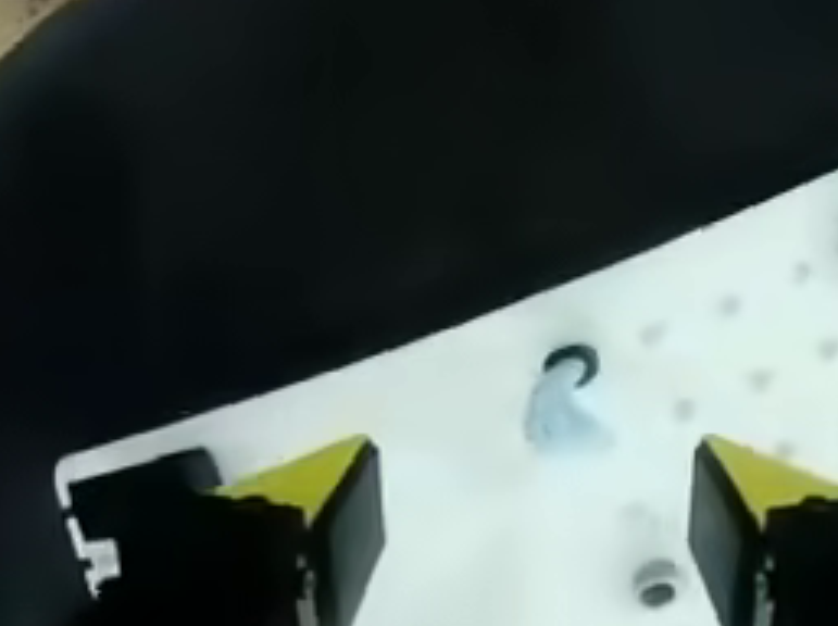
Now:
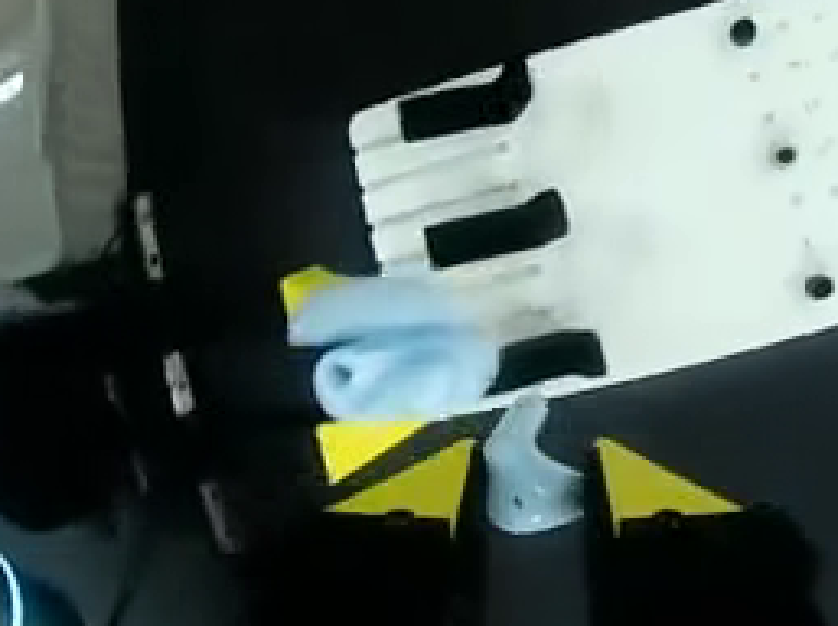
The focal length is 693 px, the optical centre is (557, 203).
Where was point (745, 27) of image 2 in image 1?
[569, 363]
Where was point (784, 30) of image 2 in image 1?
[653, 348]
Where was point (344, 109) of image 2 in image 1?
[58, 453]
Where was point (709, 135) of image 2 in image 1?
[522, 549]
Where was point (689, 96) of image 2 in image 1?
[483, 483]
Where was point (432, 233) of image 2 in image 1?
out of view
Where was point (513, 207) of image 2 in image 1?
out of view
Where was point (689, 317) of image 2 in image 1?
out of view
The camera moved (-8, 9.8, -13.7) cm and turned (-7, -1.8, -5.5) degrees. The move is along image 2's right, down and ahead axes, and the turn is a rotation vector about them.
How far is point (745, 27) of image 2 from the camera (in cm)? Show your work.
In image 1: (569, 363)
Lens distortion: too large to triangulate
Depth by eye ≈ 29.9 cm
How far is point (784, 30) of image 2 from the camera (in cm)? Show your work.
In image 1: (653, 348)
Lens distortion: too large to triangulate
Depth by eye ≈ 30.4 cm
